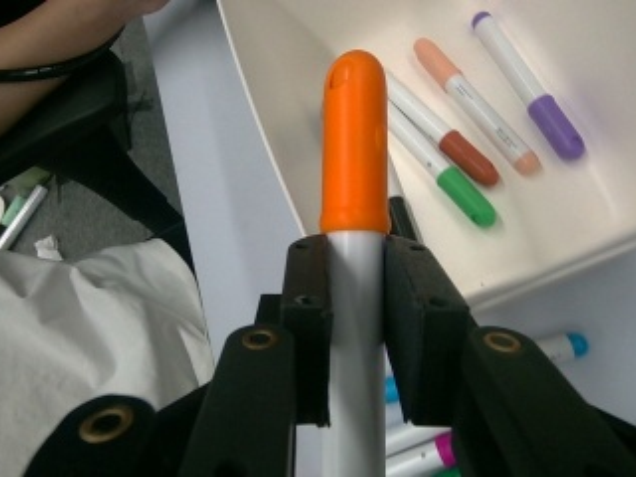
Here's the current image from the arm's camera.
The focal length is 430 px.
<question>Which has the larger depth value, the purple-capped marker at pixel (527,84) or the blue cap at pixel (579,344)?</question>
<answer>The purple-capped marker, it's more distant.</answer>
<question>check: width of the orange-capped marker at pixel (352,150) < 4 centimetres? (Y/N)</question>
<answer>Y</answer>
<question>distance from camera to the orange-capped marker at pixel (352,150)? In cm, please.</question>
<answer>Close to 10.4 centimetres.</answer>
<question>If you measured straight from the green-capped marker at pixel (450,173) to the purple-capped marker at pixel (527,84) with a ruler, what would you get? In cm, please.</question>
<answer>About 8.3 centimetres, straight-line.</answer>
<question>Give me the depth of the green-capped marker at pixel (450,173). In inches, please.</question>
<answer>About 11.4 inches.</answer>
